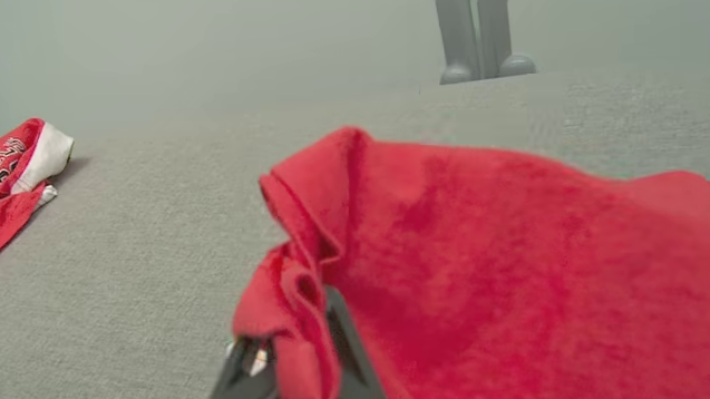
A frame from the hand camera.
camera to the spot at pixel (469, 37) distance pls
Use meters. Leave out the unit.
0.697
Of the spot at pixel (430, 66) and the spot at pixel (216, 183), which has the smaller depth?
spot at pixel (216, 183)
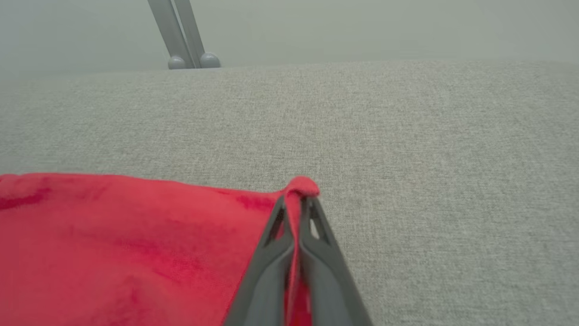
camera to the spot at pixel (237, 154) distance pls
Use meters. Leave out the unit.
0.201
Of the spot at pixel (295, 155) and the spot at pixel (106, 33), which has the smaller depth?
spot at pixel (295, 155)
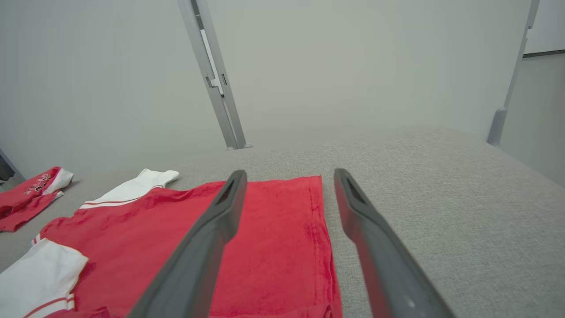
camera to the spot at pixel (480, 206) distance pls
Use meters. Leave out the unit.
0.247
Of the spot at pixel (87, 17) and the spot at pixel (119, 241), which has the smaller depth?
spot at pixel (119, 241)
